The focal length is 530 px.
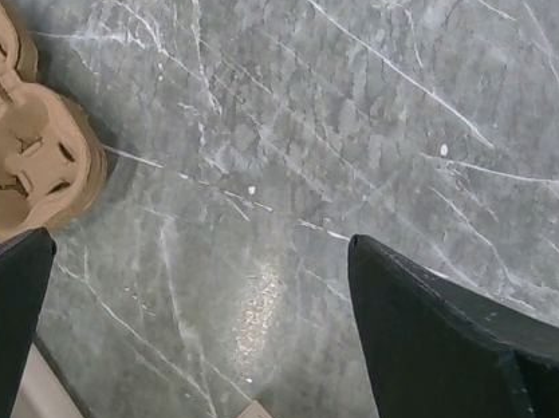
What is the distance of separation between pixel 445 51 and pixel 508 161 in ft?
0.298

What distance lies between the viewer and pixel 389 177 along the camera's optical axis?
1.294ft

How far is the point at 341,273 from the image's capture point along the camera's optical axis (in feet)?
1.295

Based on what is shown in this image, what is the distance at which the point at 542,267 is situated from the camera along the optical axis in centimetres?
37.8

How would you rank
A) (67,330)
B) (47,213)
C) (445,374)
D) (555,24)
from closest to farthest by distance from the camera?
(445,374) < (47,213) < (555,24) < (67,330)

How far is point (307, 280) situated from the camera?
398 mm

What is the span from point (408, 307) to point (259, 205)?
30.2cm

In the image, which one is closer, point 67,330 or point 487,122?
point 487,122

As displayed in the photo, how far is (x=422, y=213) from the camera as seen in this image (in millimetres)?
390

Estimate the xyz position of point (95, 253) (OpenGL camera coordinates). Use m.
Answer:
(-0.151, -0.037, -0.421)

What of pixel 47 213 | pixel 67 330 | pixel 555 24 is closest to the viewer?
pixel 47 213

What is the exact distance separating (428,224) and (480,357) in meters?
0.319

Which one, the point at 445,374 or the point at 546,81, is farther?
the point at 546,81

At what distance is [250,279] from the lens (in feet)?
1.323

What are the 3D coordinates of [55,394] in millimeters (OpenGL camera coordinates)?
(-173, -144, -395)

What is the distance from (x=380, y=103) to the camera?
1.306ft

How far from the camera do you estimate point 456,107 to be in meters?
0.391

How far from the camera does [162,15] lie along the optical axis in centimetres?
42.6

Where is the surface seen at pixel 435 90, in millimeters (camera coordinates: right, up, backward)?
(113, 87, -394)

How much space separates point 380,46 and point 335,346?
225 mm

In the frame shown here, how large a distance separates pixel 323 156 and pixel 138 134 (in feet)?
0.497

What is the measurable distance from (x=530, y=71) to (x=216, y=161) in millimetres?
235

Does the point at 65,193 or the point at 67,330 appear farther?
the point at 67,330
